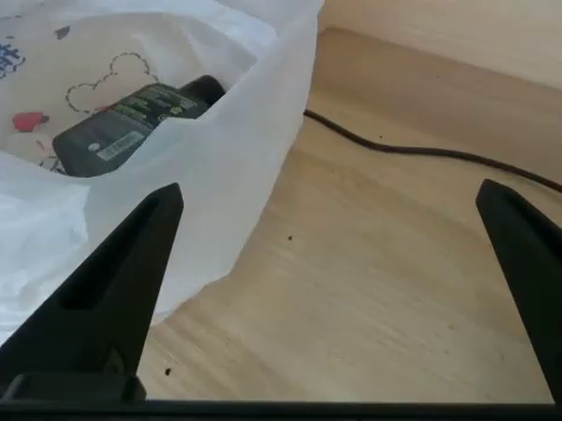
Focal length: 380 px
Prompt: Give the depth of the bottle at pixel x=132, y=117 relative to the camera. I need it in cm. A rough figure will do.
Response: Roughly 28 centimetres.

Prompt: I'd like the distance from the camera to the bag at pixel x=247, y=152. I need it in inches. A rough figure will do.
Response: Estimated at 7 inches.

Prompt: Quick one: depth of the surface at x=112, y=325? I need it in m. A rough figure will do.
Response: The surface at x=112, y=325 sits about 0.08 metres away.

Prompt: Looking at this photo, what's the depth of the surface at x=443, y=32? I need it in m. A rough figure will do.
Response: Roughly 0.39 metres from the viewpoint.

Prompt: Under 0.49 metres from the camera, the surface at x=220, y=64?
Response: yes

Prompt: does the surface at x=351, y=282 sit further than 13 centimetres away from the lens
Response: yes

